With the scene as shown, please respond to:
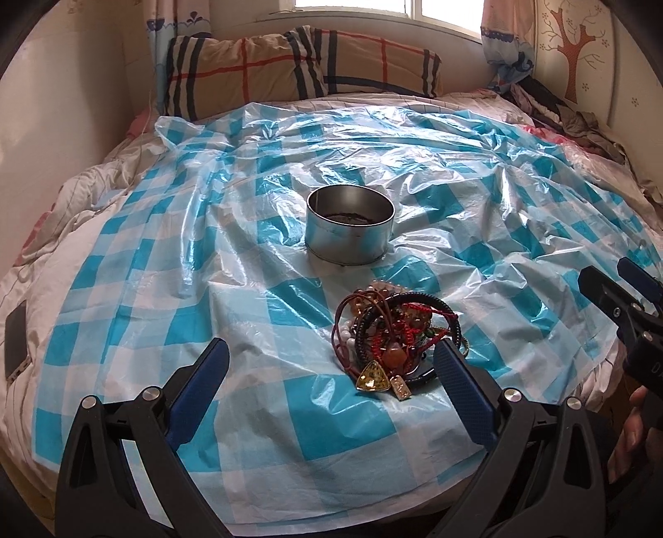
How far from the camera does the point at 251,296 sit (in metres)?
0.230

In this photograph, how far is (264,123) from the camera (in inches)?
25.56

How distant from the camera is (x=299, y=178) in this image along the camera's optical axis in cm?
38.8

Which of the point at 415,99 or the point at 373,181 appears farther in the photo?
the point at 415,99

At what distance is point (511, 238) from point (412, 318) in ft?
0.730

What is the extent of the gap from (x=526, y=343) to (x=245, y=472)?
243mm

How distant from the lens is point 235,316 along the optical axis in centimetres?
19.7

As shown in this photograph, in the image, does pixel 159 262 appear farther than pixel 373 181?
No

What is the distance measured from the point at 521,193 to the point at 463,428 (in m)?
0.442

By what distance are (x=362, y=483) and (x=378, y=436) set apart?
0.033m

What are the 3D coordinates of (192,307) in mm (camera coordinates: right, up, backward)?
(-141, -39, -235)

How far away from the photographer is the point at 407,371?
16.3 centimetres

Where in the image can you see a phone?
(15,339)

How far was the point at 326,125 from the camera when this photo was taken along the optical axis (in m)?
0.628

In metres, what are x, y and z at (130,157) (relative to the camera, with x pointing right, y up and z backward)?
(-0.616, 0.347, -0.555)

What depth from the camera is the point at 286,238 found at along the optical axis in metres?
0.295

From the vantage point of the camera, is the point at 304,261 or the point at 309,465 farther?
the point at 304,261

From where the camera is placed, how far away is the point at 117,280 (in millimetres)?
230

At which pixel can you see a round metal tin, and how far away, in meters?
(350,230), 0.245 meters

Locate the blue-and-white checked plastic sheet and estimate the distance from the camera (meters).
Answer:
(207, 265), 0.263 meters
